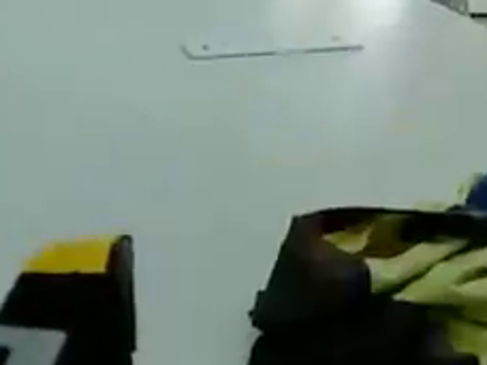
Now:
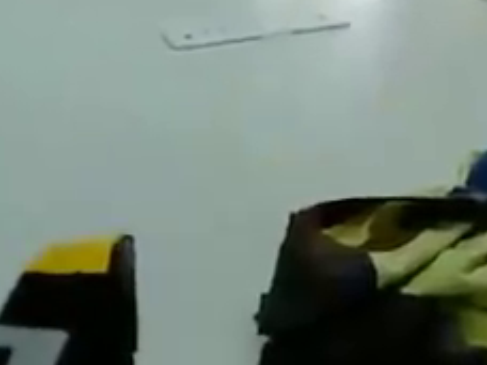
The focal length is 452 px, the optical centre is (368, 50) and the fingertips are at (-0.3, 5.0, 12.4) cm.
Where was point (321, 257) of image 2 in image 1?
[320, 261]
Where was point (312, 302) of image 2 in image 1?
[308, 301]
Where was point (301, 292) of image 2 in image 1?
[297, 292]
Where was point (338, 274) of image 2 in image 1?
[335, 277]
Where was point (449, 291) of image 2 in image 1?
[441, 300]
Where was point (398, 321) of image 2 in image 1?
[389, 325]
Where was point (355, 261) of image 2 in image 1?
[352, 266]
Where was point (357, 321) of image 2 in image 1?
[350, 324]
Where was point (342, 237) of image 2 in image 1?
[342, 244]
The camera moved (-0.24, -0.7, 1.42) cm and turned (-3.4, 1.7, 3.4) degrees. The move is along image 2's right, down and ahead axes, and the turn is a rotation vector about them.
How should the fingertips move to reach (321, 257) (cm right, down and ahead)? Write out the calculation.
In image 1: (320, 261)
Lens distortion: noticeable, but triangulation still works here
Without the rotation = (320, 261) rotated by (3.4, -1.7, -3.4) degrees = (319, 233)
Shift in y = 233 - 257 = -24 px
Pixels from centre = 233 - 50 = 183 px
Depth = (focal length * move down - pixels from centre * move ahead) / shift = (452 * (-0.7) - 183 * 1.42) / (-24) = (-316.4 - 259.86) / (-24) = -576.26 / (-24) = 24.0 cm
Right of the camera ~ -2.7 cm
Down from the camera ~ 11.9 cm
Offset = (right, down, depth) - fingertips = (-2.7, 11.9, 24.0) - (-0.3, 5.0, 12.4) = (-2.4, 6.9, 11.6) cm
Would closing now pinch that exact spot? no
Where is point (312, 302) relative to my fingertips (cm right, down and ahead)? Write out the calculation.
In image 1: (308, 301)
Lens distortion: noticeable, but triangulation still works here
Without the rotation = (308, 301) rotated by (3.4, -1.7, -3.4) degrees = (310, 271)
Shift in y = 271 - 302 = -31 px
Pixels from centre = 271 - 50 = 221 px
Depth = (focal length * move down - pixels from centre * move ahead) / shift = (452 * (-0.7) - 221 * 1.42) / (-31) = (-316.4 - 313.82) / (-31) = -630.22 / (-31) = 20.3 cm
Right of the camera ~ -2.8 cm
Down from the camera ~ 12.8 cm
Offset = (right, down, depth) - fingertips = (-2.8, 12.8, 20.3) - (-0.3, 5.0, 12.4) = (-2.5, 7.8, 7.9) cm
Would closing now pinch that exact spot? no
